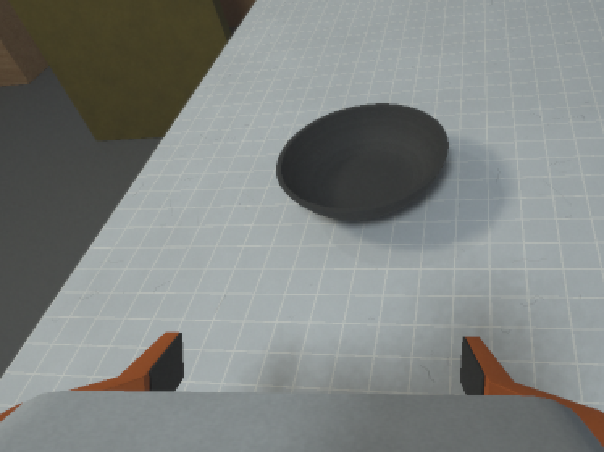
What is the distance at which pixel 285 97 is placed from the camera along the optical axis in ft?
1.380

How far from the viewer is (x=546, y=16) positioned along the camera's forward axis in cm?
41.6

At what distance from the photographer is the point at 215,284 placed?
0.965ft

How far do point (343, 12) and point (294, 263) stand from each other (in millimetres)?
318

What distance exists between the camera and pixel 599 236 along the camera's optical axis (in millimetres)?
250

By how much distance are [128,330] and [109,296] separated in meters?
0.031

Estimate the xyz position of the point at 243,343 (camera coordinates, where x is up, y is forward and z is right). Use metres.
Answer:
(-0.056, 0.262, -0.027)

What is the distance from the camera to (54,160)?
187.6 cm

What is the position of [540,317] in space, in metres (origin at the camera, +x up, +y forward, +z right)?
(-0.040, 0.228, 0.105)

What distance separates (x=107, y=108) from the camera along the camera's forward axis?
5.847 feet

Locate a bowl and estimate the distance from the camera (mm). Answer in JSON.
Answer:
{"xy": [362, 160], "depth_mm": 333}

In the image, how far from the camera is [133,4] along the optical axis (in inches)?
58.82

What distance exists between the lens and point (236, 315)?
0.275 meters
